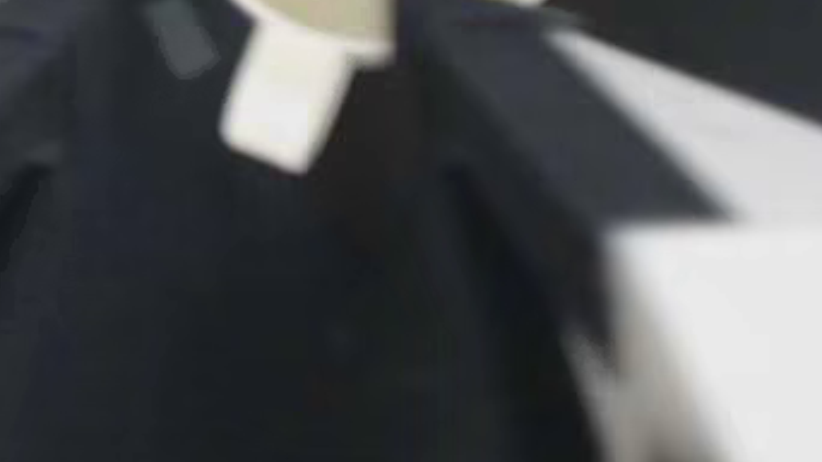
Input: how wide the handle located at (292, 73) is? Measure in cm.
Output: 1.9 centimetres.
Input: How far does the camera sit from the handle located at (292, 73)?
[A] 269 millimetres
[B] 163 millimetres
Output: A
